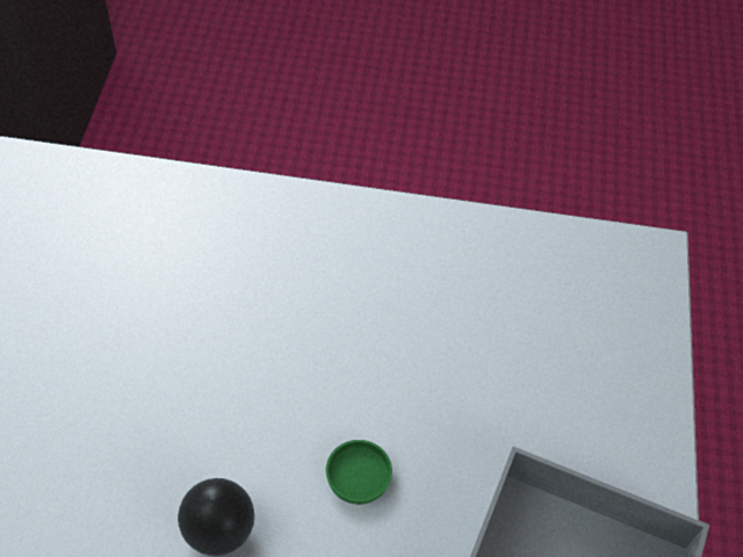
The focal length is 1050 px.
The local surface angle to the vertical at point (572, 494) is 0 deg.
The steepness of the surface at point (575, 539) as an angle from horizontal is 0 deg.
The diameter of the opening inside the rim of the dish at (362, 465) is 48 mm.
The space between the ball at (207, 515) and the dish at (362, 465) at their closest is 64 mm.
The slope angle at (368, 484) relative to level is 0 deg.
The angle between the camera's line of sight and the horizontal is 56 deg.
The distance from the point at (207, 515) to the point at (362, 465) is 140 mm.
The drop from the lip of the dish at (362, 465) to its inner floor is 7 mm.
